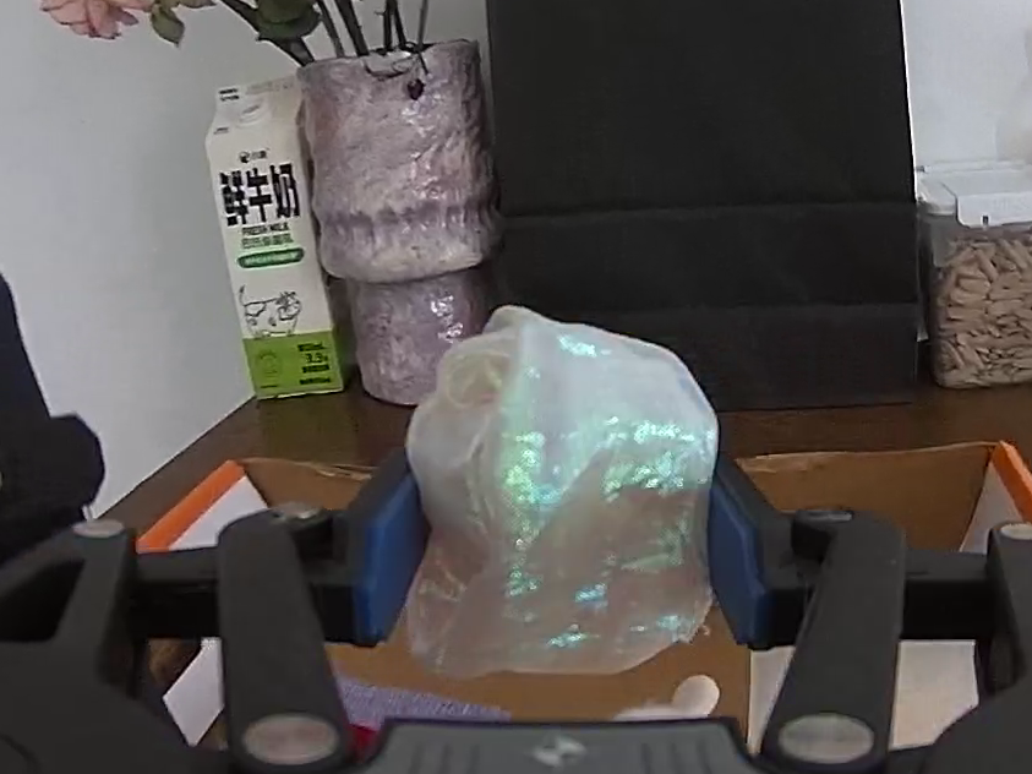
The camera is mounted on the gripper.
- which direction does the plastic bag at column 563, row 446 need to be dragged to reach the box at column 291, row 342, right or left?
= left
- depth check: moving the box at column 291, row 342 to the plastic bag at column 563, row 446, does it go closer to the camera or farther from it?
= closer
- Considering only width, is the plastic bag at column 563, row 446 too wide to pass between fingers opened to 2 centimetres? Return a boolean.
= True
